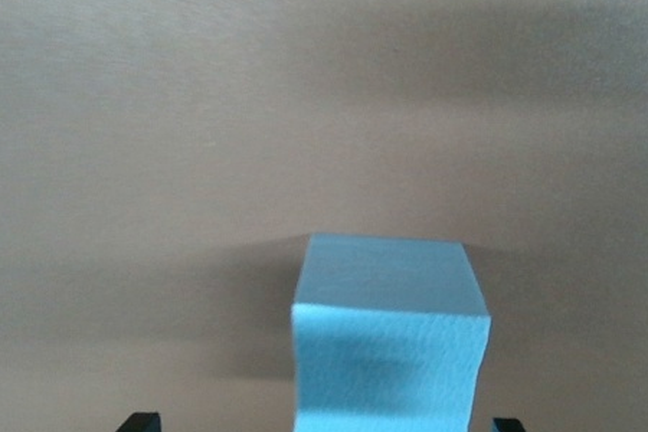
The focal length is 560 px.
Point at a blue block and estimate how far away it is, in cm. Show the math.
Location: (390, 313)
Edge pixels: (294, 346), (481, 359)
Span in pixels = √((481 - 294)² + (359 - 346)²) = 187 px
True span ≈ 5.4 cm
Distance from the camera = focal length · true span / span in pixels = 560 · 5.4 / 187 = 16.2 cm
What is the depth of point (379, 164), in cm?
20.7
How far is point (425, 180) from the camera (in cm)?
20.9
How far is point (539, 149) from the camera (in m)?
0.204
